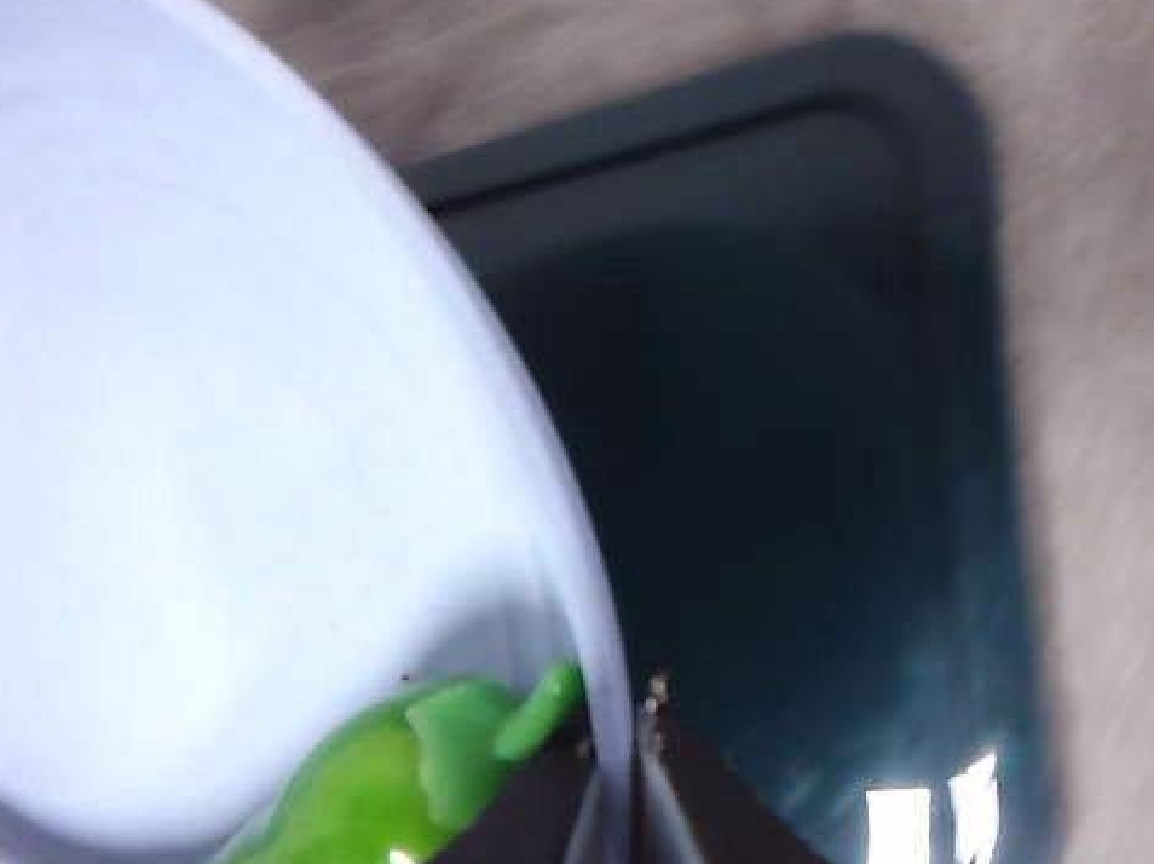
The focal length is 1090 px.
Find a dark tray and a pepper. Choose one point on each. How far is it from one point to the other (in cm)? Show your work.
Dark tray: pixel (734, 265), depth ≈ 20.6 cm
Pepper: pixel (405, 773), depth ≈ 13.7 cm
Gap across the image ≈ 9.3 cm
Depth gap = 20.6 - 13.7 = 6.9 cm
Straight-line distance = √(gap across the image² + depth gap²) = √(9.3² + 6.9²) = 11.6 cm
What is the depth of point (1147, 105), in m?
0.178
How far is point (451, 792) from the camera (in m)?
0.135
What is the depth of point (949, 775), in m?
0.196
